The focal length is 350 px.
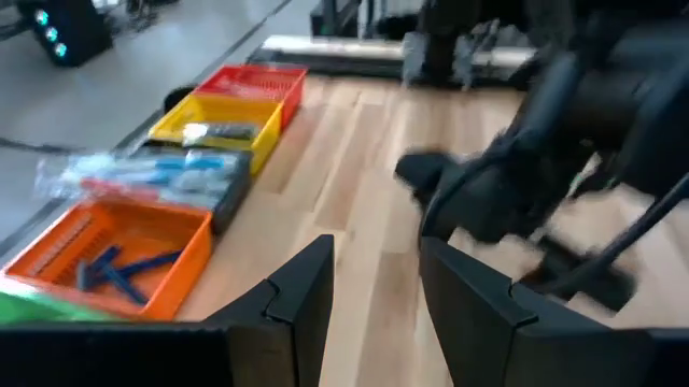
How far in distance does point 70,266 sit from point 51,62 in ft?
12.103

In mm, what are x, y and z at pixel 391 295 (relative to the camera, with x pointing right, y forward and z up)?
(44, 341, -96)

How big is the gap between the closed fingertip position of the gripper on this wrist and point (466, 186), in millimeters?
124

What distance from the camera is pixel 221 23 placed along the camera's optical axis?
3587 mm

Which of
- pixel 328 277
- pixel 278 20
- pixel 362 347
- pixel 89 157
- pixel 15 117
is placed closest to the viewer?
pixel 328 277

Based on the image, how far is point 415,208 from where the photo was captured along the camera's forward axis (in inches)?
16.69

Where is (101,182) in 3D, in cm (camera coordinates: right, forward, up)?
(-25.3, 35.7, 1.5)

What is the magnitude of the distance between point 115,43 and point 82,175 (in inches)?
149.09

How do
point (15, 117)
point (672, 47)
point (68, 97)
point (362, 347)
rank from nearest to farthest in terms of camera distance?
1. point (672, 47)
2. point (362, 347)
3. point (15, 117)
4. point (68, 97)

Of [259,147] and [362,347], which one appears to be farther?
[259,147]

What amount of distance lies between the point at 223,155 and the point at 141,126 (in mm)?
2172

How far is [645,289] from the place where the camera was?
1.091 ft

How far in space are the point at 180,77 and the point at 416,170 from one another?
2906mm

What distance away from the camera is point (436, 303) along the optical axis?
0.302ft

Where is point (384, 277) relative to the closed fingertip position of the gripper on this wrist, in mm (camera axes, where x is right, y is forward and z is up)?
(29, 246, -63)

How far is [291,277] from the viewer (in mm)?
76

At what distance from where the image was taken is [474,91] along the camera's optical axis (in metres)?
0.625

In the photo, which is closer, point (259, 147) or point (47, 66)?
point (259, 147)

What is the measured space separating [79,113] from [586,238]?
2946 mm

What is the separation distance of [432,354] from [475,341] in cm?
25.5

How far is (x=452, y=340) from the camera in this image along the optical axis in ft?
0.270

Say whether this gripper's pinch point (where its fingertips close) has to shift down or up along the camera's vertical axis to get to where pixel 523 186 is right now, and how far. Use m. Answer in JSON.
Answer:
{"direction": "up", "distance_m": 0.025}

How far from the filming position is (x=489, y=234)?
0.687 ft

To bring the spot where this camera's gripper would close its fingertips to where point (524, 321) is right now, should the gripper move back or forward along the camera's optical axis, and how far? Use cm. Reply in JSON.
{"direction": "back", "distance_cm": 5.1}

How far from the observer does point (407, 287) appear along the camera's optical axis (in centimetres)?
34.6

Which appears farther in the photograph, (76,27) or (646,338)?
(76,27)

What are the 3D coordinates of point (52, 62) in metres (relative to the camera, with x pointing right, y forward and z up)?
(-2.542, 2.980, 1.158)
